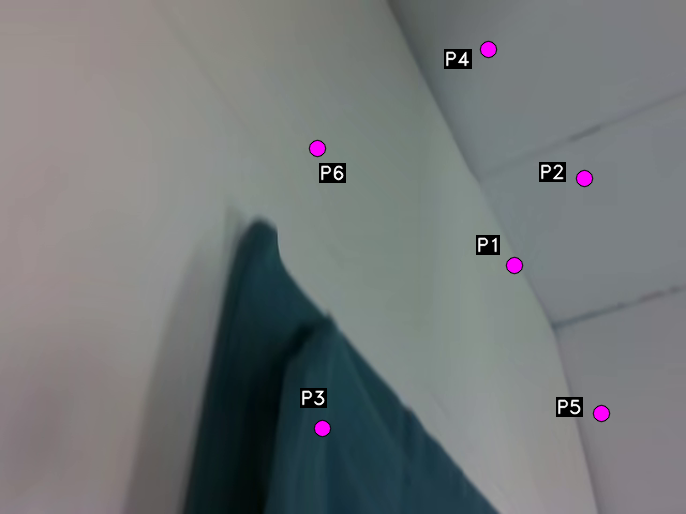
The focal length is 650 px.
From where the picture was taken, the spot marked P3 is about 11.5 in away.
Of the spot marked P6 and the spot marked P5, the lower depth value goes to the spot marked P6.
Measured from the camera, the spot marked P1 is 42.8 in away.
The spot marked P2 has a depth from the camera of 39.8 in.
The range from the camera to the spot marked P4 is 35.3 in.
